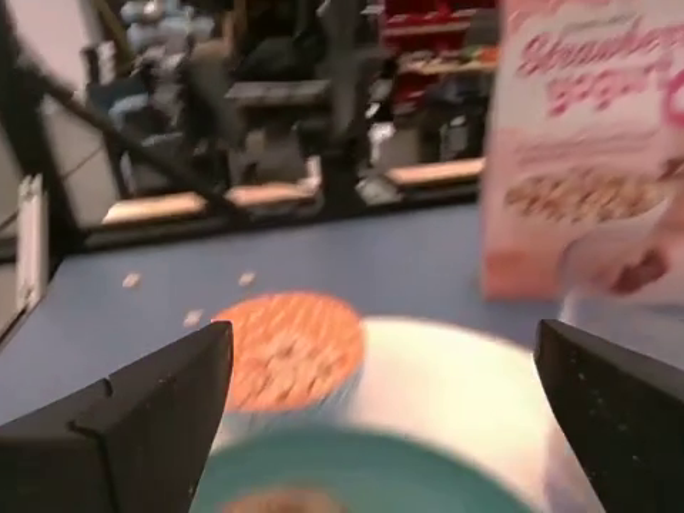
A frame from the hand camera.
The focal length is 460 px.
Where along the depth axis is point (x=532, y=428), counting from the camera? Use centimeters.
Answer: I'd say 29.4 centimeters.
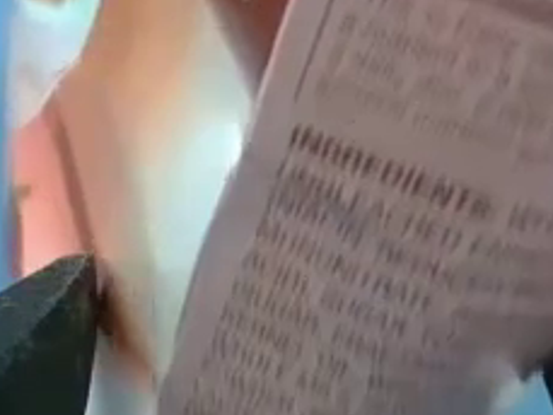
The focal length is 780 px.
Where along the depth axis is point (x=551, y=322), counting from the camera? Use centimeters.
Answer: I'd say 8.2 centimeters.
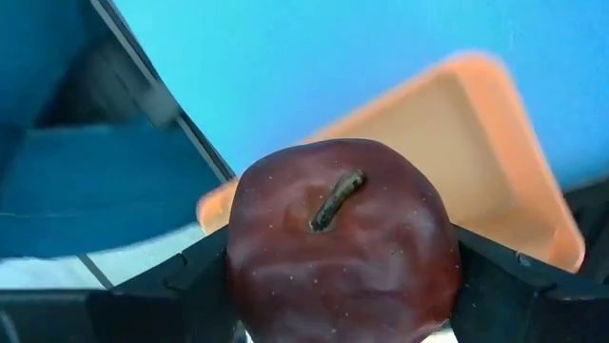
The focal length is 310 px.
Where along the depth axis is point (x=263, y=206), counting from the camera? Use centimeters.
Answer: I'd say 7.5 centimeters.
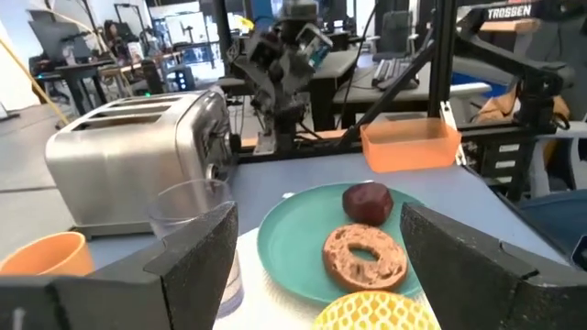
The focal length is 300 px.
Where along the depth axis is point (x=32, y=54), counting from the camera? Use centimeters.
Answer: I'd say 369.8 centimeters.
